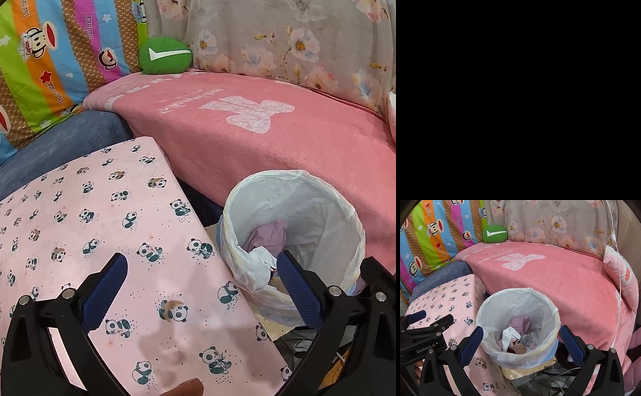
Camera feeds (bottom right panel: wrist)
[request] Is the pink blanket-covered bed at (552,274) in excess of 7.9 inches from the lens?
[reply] yes
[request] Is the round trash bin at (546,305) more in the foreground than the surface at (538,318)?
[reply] yes
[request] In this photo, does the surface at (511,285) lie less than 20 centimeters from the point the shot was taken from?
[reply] no
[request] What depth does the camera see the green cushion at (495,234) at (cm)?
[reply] 102.0
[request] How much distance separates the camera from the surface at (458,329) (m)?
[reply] 0.242
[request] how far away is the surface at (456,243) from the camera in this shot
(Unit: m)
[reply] 0.808
